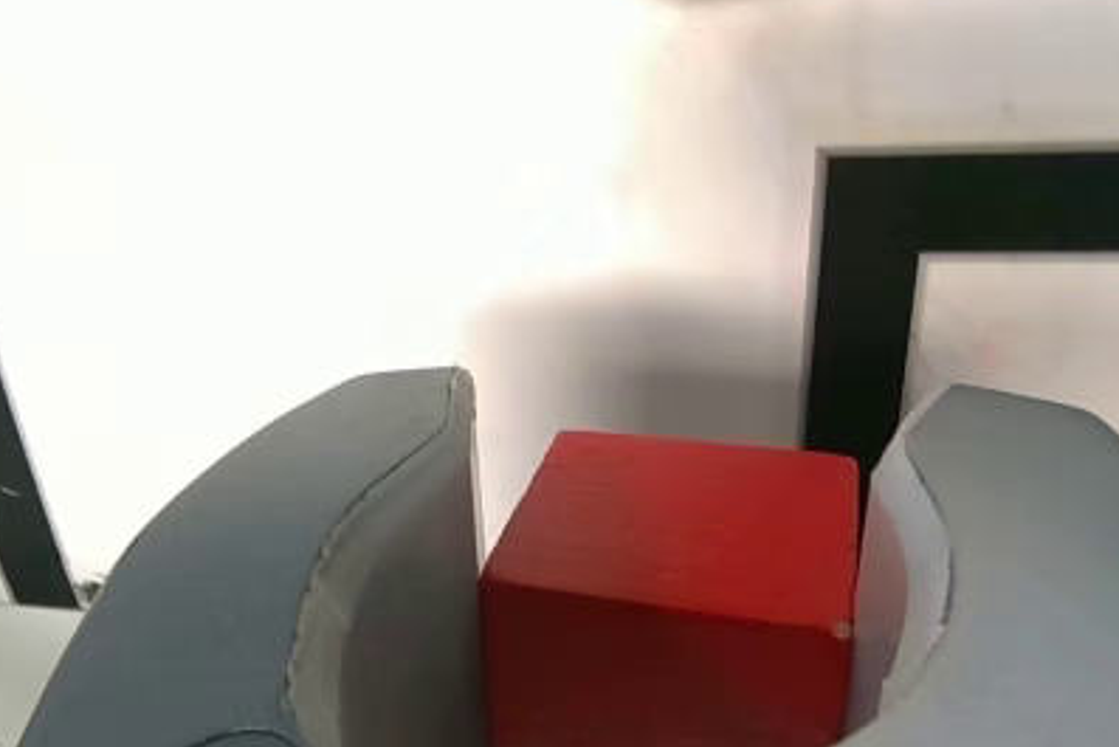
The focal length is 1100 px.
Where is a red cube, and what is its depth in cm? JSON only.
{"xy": [666, 579], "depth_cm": 11.7}
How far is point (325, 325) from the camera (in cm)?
21.9
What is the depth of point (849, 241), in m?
0.188
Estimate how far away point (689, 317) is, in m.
0.201
